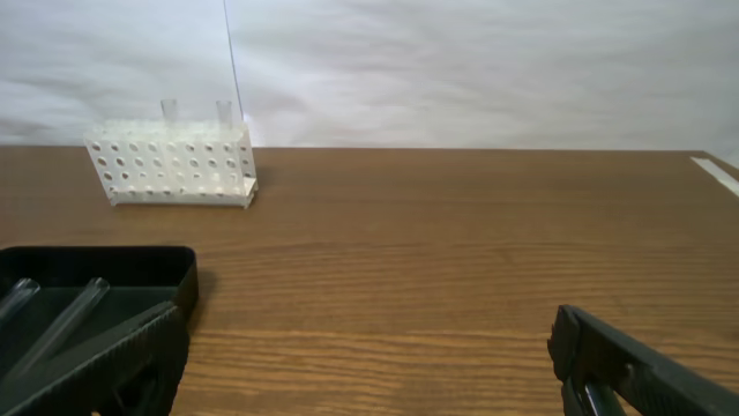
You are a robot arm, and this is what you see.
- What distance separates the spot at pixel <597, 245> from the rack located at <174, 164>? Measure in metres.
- 0.499 m
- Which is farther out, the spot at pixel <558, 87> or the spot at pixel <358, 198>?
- The spot at pixel <558, 87>
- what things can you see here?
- a holed rack, clear tubes, an open tray, a table, gripper fingers
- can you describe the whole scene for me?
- a brown wood-grain tabletop sits in front of a plain, slightly wrinkled white backdrop. on the left there's a white rack holding a couple of clear tubes, with a black tray nearer the camera that has more clear tubes in it. dark gripper fingers poke in at the bottom corners, and most of the table is empty.
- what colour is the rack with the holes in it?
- the rack is white.
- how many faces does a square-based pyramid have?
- five
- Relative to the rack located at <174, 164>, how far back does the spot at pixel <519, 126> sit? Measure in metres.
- 0.164 m
